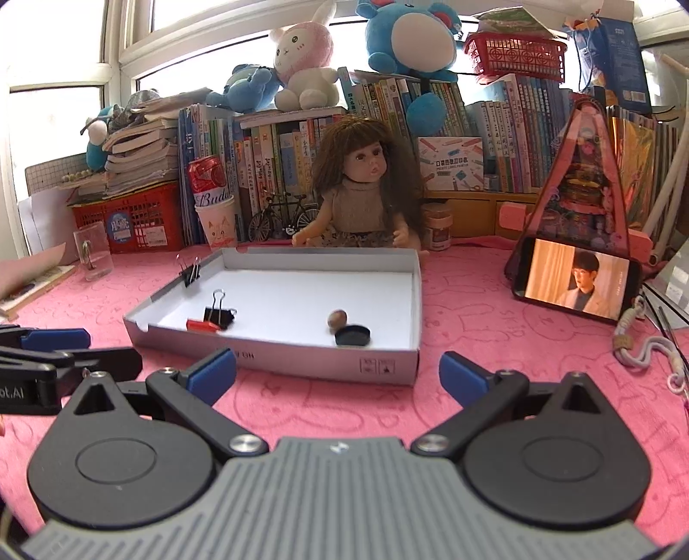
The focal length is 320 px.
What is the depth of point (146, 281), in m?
0.47
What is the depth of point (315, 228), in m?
0.51
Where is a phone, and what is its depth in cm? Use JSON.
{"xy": [582, 281], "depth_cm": 29.7}
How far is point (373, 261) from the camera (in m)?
0.44
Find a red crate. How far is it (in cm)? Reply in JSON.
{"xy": [144, 220], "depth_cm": 62.0}
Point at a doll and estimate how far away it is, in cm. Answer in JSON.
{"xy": [367, 178], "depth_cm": 46.6}
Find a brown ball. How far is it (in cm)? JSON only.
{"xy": [338, 318], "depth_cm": 31.8}
